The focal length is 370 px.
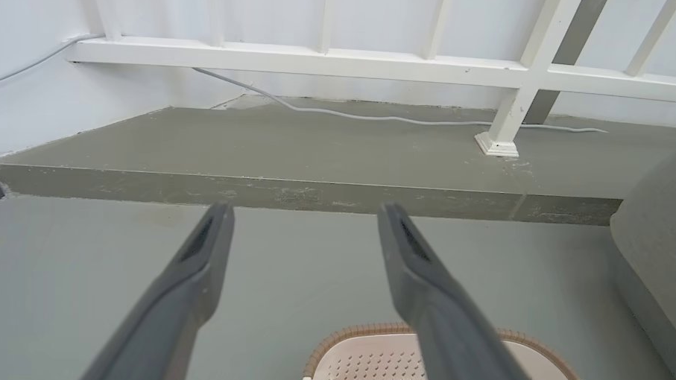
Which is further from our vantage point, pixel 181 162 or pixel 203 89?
pixel 203 89

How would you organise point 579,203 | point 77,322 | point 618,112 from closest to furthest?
point 77,322 < point 579,203 < point 618,112

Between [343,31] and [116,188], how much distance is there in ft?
2.024

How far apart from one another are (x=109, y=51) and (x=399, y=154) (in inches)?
23.23

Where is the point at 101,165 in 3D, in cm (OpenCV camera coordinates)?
(-44.2, -4.6, 63.3)

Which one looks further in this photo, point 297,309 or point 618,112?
point 618,112

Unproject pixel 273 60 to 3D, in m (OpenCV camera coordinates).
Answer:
(-0.117, -0.235, 0.653)

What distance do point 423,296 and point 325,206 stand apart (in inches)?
25.05

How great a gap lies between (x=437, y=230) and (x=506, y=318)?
0.630 ft

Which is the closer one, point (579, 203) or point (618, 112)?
point (579, 203)

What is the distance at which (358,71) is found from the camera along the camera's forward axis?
26.61 inches

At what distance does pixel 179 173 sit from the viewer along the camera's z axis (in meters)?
0.646

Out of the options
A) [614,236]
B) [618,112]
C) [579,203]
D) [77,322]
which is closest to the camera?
[77,322]

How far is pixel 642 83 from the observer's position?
0.741 meters

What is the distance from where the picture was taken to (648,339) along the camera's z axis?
59.8 cm

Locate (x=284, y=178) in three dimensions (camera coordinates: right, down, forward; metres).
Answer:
(-0.100, -0.022, 0.673)

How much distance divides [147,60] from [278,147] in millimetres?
296

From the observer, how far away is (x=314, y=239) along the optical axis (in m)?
0.669

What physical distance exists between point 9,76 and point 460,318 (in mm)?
789

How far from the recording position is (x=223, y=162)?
27.18 inches

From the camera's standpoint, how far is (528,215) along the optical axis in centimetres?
76.1

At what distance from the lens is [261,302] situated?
0.557 m

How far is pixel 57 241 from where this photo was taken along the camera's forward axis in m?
0.583
